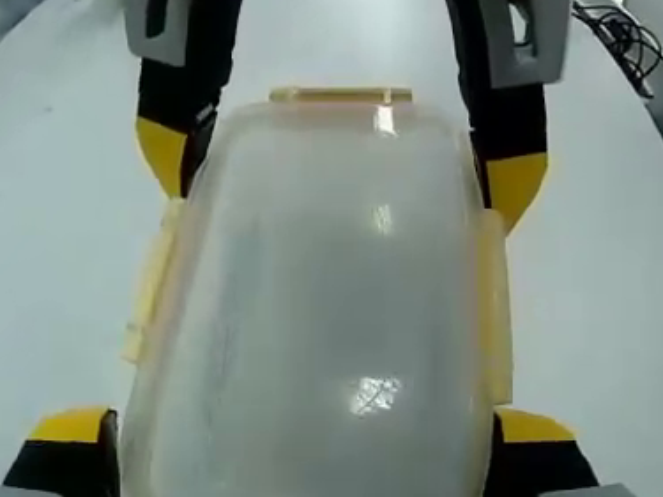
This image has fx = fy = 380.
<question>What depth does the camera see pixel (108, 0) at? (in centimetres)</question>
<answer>About 49.6 centimetres</answer>
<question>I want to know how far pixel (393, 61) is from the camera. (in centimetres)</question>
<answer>About 27.3 centimetres</answer>
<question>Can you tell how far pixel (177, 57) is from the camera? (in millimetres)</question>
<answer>About 98 millimetres</answer>
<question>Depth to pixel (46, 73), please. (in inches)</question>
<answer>About 15.6 inches</answer>
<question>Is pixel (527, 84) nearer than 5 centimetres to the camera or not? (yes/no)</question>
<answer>No</answer>
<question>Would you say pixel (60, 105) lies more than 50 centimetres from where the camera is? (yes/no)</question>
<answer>No</answer>
